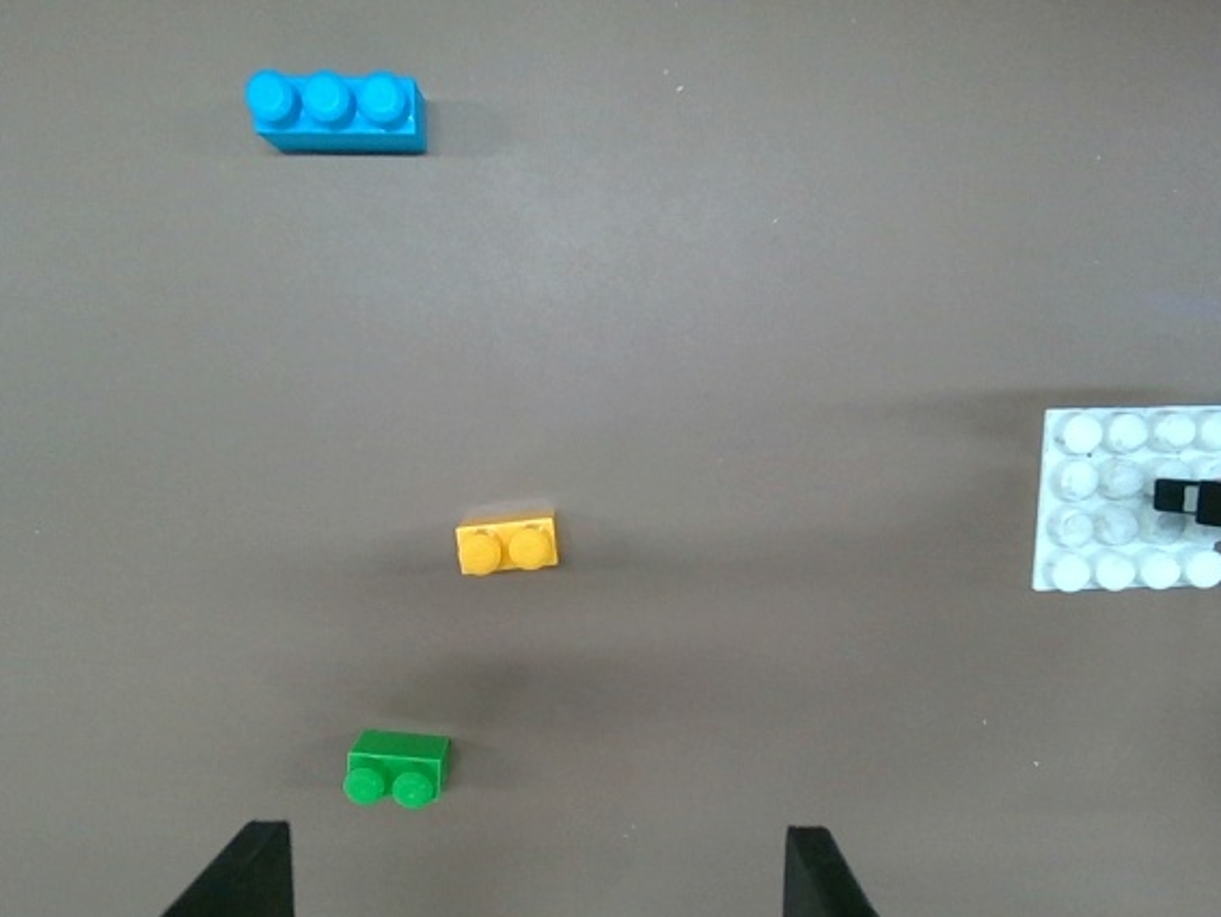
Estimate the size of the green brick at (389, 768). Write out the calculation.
True size: about 6.4 cm
Edges: (348, 765), (444, 774)
Apparent size = sqrt((444 - 348)^2 + (774 - 765)^2) = 96 px
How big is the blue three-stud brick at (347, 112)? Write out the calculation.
True size: about 9.6 cm
Edges: (253, 112), (423, 112)
Apparent size = 423 - 253 = 170 px
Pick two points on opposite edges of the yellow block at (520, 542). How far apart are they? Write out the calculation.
True size: about 6.1 cm
Edges: (459, 550), (555, 538)
Apparent size = sqrt((555 - 459)^2 + (550 - 538)^2) = 97 px
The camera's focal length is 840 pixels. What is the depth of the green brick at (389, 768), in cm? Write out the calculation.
Depth = focal length * true size / apparent size = 840 * 6.4 / 96 = 56.0 cm
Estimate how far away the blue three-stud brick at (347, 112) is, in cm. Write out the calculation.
Depth = focal length * true size / apparent size = 840 * 9.6 / 170 = 47.4 cm
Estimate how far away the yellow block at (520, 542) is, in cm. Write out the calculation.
Depth = focal length * true size / apparent size = 840 * 6.1 / 97 = 52.8 cm
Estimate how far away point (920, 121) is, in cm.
53.2
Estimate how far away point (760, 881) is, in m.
0.625
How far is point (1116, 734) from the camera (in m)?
0.614
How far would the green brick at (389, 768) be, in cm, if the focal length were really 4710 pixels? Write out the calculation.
Depth = focal length * true size / apparent size = 4710 * 6.4 / 96 = 314.0 cm
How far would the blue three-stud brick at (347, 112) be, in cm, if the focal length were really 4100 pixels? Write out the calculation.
Depth = focal length * true size / apparent size = 4100 * 9.6 / 170 = 231.5 cm
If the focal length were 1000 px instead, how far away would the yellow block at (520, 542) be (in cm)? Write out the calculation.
Depth = focal length * true size / apparent size = 1000 * 6.1 / 97 = 62.9 cm
